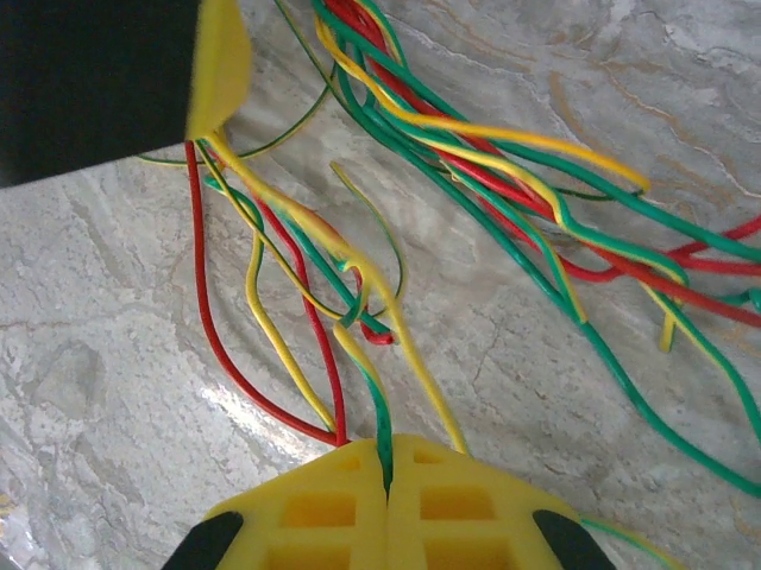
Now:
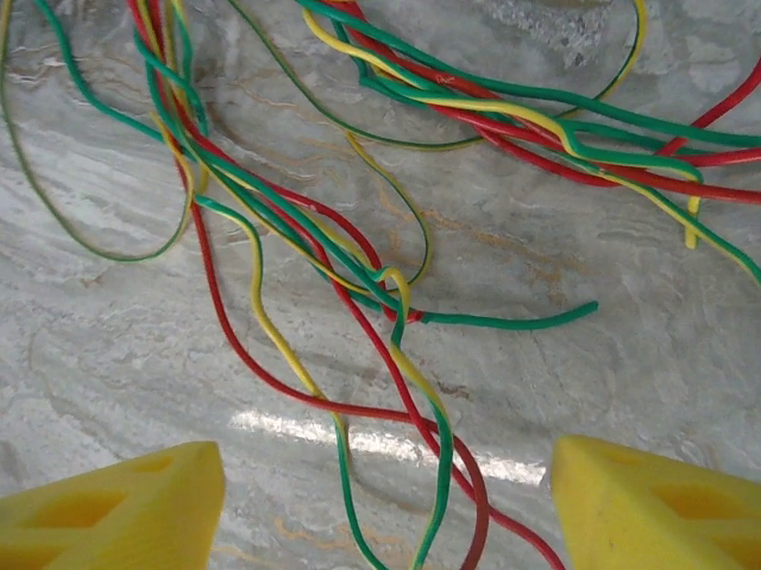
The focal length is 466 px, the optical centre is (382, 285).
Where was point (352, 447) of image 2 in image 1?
hidden
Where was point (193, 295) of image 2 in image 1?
[432, 279]
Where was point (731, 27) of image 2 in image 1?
out of view
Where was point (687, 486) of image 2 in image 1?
on the gripper
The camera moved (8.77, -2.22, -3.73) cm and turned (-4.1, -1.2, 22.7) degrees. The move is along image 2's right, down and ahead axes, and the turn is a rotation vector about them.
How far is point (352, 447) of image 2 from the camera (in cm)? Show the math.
Match in image 1: hidden, so can't triangulate
Estimated depth ≈ 16.7 cm
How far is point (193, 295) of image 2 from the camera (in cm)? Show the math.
Match in image 1: (432, 279)
Lens distortion: small
Corrected for the turn = (432, 279) rotated by (4.1, 1.2, -22.7) degrees = (429, 225)
Shift in x = 429 - 193 = 236 px
Pixels from centre = 429 - 382 = 47 px
Depth = (focal length * move right - pixels from centre * move ahead) / shift = (466 * 8.77 - 47 * (-3.73)) / 236 = (4086.82 - (-175.31)) / 236 = 4262.13 / 236 = 18.1 cm
